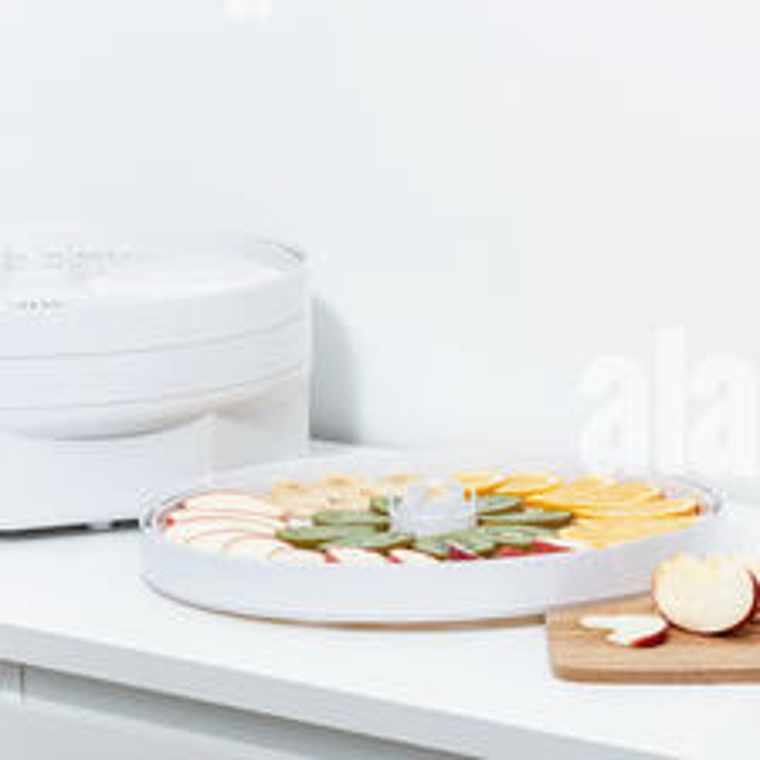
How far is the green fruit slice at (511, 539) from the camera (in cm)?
233.9
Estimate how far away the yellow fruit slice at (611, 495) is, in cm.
245.3
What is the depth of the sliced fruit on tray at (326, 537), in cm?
235.0
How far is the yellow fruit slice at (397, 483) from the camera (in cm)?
250.6
